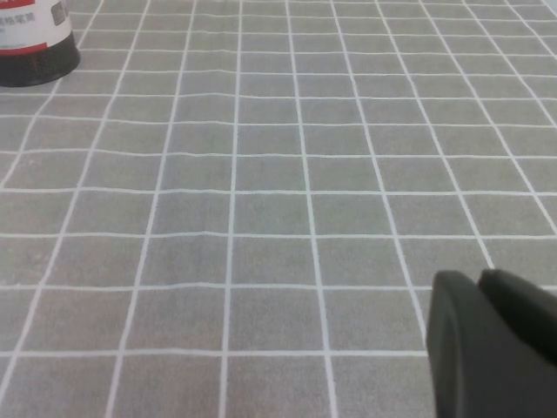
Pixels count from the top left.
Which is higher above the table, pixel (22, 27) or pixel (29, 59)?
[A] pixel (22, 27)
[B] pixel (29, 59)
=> [A]
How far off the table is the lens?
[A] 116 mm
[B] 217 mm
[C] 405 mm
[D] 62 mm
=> [B]
